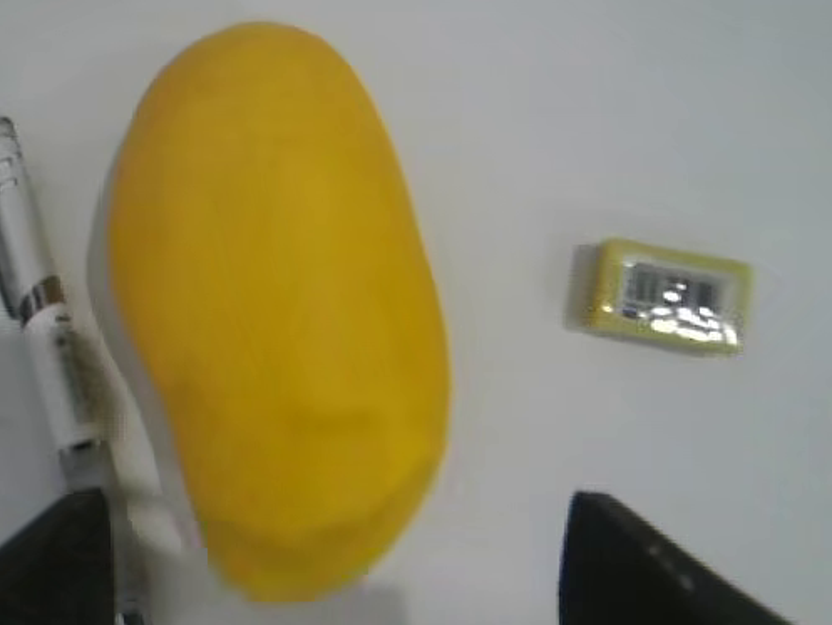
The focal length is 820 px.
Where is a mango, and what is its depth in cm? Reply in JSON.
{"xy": [273, 292], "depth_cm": 15.3}
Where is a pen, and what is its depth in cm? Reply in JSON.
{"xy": [54, 362], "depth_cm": 19.2}
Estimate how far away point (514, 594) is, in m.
0.193
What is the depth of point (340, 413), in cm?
15.2
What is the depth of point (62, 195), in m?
0.205
